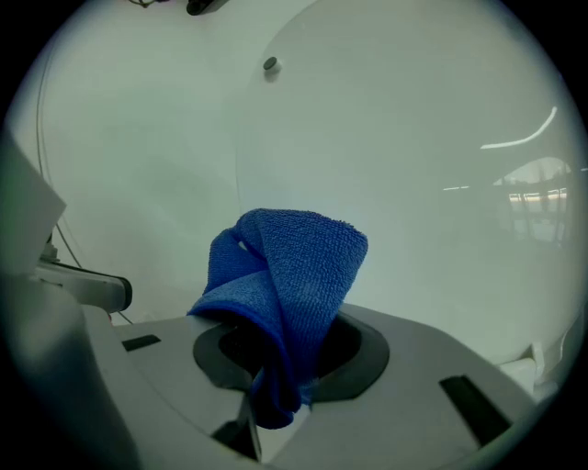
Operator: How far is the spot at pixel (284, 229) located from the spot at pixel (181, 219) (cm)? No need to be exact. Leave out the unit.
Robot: 48
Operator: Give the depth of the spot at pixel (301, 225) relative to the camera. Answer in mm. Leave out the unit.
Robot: 85
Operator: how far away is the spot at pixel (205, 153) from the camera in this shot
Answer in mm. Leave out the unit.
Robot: 444
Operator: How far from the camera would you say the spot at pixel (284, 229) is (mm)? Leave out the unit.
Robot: 89
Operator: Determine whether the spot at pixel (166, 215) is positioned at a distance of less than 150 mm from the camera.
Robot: nope
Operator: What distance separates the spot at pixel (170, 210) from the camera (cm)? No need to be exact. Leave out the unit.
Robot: 36
